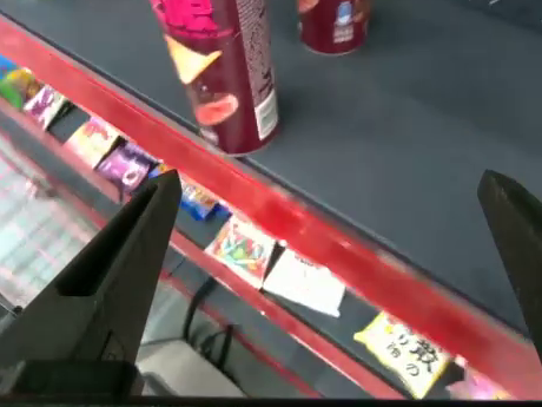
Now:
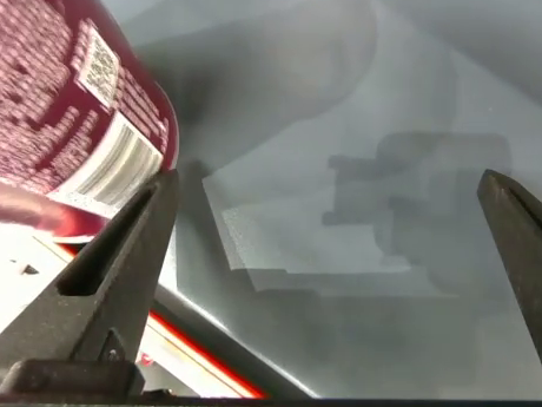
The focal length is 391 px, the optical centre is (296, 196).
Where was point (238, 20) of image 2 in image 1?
[294, 72]
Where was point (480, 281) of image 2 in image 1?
[406, 163]
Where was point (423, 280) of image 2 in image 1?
[380, 164]
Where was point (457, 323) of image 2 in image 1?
[397, 181]
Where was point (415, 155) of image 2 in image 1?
[374, 116]
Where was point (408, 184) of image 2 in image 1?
[371, 127]
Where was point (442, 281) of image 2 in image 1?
[388, 164]
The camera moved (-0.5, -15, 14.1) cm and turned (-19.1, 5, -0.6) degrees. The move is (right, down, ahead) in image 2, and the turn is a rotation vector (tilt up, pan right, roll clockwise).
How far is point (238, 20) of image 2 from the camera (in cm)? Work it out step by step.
Match in image 1: (294, 72)
Lens distortion: small
Without the rotation = (294, 72) rotated by (19.1, -5, 0.6) degrees = (258, -97)
Shift in y = -97 − 20 = -117 px
Pixels from centre = -97 − 196 = -293 px
Depth = (focal length × move down − pixels from centre × move ahead) / shift = (391 × (-15) − (-293) × 14.1) / (-117) = (-5865 − (-4131.3)) / (-117) = -1733.7 / (-117) = 14.8 cm
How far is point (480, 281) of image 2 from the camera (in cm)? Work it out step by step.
Match in image 1: (406, 163)
Lens distortion: small
Without the rotation = (406, 163) rotated by (19.1, -5, 0.6) degrees = (379, 26)
Shift in y = 26 − 281 = -255 px
Pixels from centre = 26 − 196 = -170 px
Depth = (focal length × move down − pixels from centre × move ahead) / shift = (391 × (-15) − (-170) × 14.1) / (-255) = (-5865 − (-2397)) / (-255) = -3468 / (-255) = 13.6 cm
